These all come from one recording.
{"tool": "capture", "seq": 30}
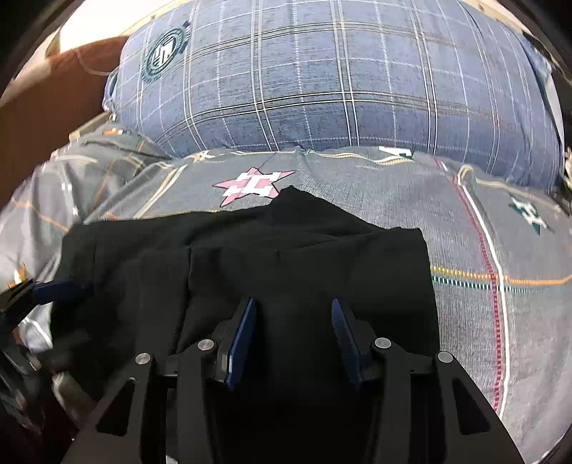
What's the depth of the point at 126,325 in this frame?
Around 112 mm
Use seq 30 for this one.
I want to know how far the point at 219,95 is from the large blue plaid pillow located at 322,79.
Around 191 mm
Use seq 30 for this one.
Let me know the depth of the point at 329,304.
Around 113 mm
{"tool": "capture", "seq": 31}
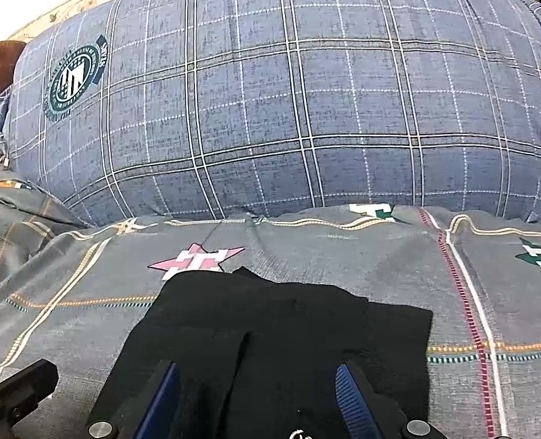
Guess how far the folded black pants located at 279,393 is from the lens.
Around 121 mm
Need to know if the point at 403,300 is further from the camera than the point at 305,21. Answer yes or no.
No
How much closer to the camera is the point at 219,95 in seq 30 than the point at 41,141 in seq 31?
154 mm
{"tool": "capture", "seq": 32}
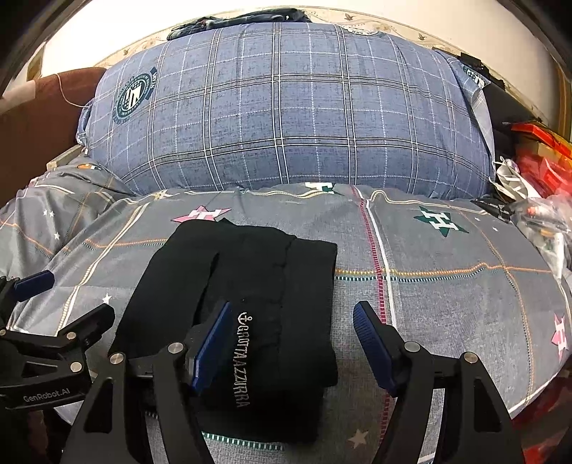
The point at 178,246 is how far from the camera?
Around 177 mm
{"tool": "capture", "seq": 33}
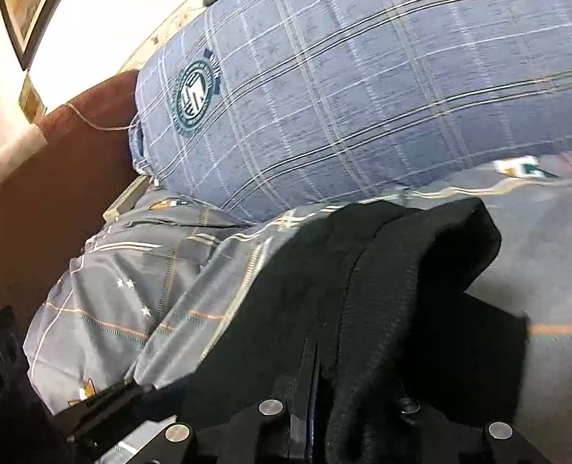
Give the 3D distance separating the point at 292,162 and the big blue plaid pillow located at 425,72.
Around 243 mm
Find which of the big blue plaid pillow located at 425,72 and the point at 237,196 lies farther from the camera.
The point at 237,196
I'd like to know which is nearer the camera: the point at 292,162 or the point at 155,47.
The point at 292,162
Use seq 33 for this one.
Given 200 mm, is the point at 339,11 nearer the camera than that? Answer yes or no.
No
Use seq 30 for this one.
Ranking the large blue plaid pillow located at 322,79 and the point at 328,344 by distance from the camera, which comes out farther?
The large blue plaid pillow located at 322,79
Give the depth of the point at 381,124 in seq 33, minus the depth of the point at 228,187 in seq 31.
-73 mm
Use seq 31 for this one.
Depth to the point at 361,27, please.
Around 414 mm
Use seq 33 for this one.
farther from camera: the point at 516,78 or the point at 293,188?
The point at 293,188
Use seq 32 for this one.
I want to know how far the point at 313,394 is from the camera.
Around 109 mm
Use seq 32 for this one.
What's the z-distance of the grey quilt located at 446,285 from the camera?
Around 205 mm
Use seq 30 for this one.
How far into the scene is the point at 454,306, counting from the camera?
Around 119 mm
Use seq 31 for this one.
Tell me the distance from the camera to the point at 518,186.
Around 405 mm
